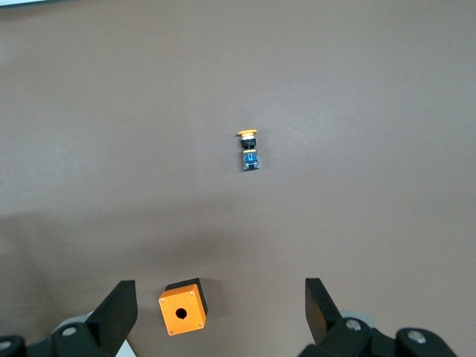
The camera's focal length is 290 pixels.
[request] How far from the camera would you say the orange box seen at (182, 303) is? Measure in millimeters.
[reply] 549 millimetres
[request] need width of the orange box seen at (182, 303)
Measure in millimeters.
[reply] 82 millimetres
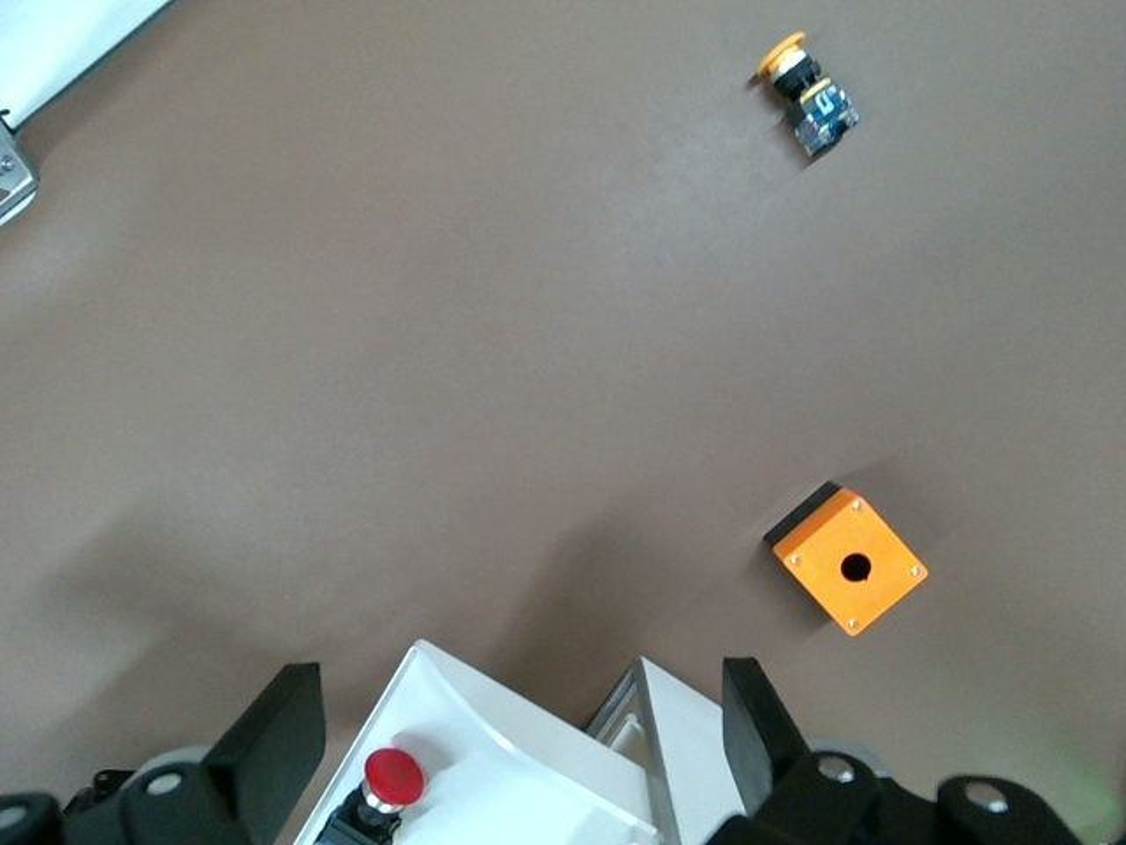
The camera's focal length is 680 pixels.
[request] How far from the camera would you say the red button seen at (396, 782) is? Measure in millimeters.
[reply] 395 millimetres
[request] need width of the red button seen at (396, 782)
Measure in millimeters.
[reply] 34 millimetres
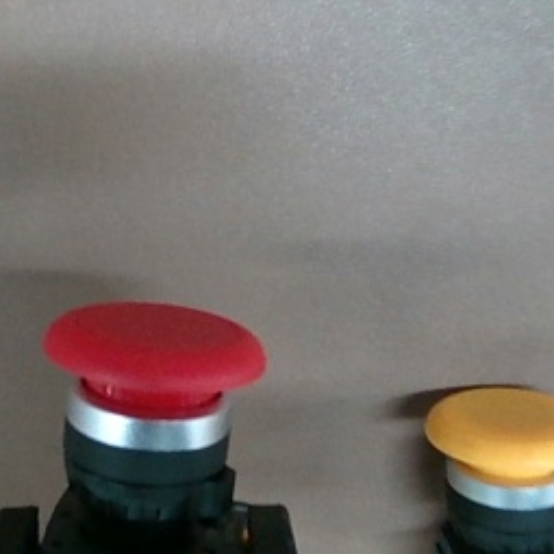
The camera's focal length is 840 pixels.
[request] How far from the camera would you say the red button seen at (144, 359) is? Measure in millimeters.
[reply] 135 millimetres
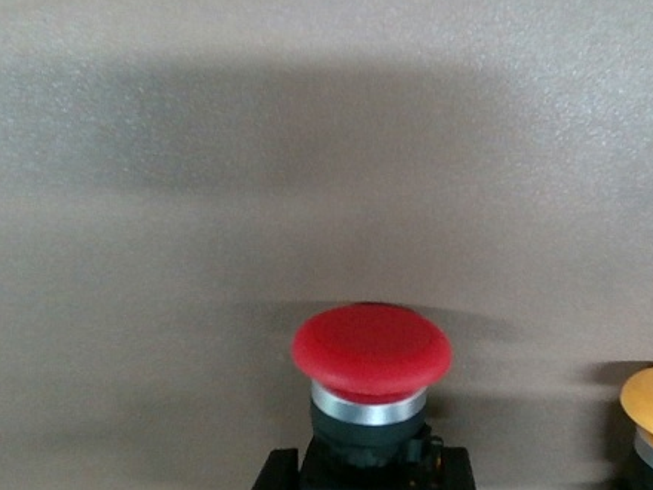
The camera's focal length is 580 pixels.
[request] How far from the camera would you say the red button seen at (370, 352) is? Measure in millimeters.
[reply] 133 millimetres
